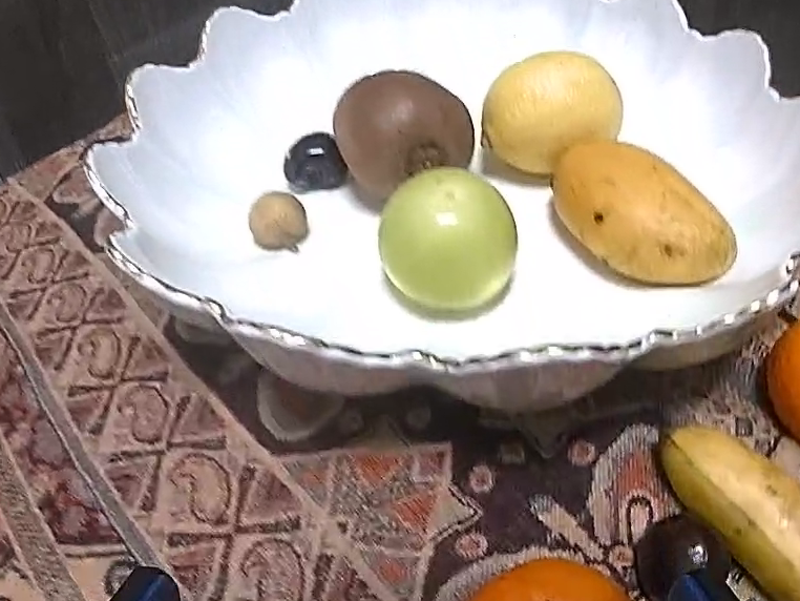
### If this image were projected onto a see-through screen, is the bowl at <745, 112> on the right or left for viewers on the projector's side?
right

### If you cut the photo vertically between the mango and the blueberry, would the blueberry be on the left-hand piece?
yes

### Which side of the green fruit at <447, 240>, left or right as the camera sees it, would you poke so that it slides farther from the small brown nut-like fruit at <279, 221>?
left

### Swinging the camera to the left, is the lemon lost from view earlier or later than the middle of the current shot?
earlier

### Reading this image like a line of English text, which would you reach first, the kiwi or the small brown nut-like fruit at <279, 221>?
the small brown nut-like fruit

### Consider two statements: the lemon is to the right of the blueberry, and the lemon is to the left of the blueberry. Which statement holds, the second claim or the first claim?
the first claim

